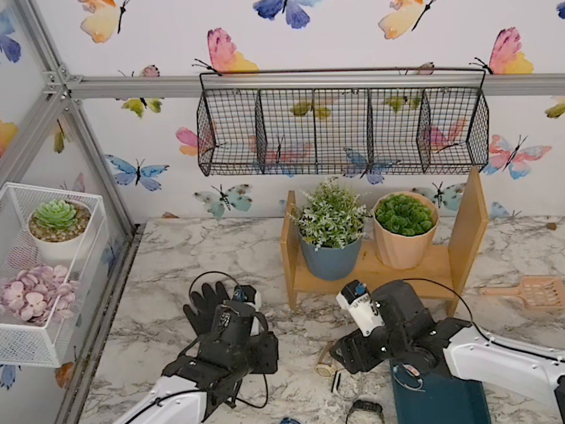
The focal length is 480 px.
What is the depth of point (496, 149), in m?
1.117
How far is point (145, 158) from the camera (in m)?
1.118
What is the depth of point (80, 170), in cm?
106.0
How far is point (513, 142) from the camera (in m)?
1.097
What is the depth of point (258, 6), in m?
0.864
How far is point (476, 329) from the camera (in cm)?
65.5
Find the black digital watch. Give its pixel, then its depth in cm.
(367, 404), 87.4 cm
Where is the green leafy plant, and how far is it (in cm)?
(329, 218), 90.6 cm
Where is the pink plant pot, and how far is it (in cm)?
(405, 223), 97.7 cm
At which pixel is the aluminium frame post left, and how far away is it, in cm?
(65, 97), 94.7 cm
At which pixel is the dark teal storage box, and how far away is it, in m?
(459, 419), 0.897 m
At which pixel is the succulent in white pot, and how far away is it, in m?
(56, 228), 0.726 m
